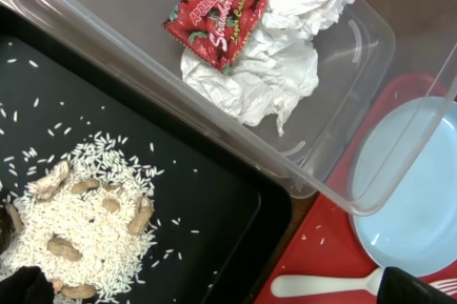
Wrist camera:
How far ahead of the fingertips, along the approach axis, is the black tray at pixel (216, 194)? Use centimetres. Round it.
19
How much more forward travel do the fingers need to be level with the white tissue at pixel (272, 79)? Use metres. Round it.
0.21
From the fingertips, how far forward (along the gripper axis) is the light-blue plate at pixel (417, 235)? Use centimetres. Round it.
23
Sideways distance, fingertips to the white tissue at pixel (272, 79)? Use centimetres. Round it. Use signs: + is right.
5
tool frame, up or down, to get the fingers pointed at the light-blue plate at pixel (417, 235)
down
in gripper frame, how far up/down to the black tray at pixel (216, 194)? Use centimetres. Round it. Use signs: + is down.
8
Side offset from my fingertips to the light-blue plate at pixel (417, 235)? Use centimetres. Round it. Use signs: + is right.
22
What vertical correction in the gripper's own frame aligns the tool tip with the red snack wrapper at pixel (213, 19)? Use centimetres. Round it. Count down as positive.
-6
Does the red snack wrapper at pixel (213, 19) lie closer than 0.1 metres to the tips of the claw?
no
